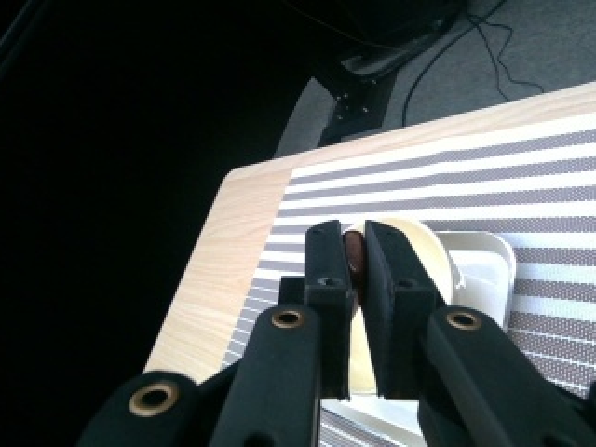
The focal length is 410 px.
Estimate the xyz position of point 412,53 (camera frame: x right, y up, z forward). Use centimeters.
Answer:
(47.5, 70.8, 166.1)

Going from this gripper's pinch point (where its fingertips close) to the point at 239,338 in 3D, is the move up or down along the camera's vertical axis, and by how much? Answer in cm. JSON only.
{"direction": "down", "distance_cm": 12.3}

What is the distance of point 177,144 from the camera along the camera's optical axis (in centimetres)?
130.0

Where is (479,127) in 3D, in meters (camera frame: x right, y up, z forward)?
(0.158, 0.083, 0.346)

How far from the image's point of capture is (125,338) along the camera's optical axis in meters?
1.176

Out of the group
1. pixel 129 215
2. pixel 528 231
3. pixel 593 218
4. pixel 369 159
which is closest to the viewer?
pixel 593 218

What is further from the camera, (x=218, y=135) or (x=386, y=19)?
(x=386, y=19)

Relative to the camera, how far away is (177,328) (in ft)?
1.870

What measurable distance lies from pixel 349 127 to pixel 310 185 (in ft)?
4.177

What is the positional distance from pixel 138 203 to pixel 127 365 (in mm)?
470

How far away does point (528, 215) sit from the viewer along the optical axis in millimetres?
281

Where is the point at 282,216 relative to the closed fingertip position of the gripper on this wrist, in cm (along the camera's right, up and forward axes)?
(-3.2, 1.5, 39.3)

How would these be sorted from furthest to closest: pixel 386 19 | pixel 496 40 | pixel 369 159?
pixel 386 19 → pixel 496 40 → pixel 369 159

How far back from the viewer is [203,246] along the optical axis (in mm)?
623

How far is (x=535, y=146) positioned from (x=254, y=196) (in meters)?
0.371

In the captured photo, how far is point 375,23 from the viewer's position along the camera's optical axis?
1.655 metres

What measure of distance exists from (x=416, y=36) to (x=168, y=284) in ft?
4.511

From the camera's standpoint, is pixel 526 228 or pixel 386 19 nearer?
pixel 526 228

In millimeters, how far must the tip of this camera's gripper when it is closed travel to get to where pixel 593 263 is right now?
210

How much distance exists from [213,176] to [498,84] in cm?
99.5

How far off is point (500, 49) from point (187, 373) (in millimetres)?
1432

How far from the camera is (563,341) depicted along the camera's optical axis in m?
0.232

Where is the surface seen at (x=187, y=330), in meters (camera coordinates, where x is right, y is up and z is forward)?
(-0.149, -0.144, 0.550)

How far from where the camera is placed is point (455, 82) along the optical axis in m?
1.445

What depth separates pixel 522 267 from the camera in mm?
269

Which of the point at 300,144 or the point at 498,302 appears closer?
the point at 498,302

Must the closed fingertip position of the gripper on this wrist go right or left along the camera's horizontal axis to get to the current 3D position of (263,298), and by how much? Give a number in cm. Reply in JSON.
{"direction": "left", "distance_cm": 5.1}
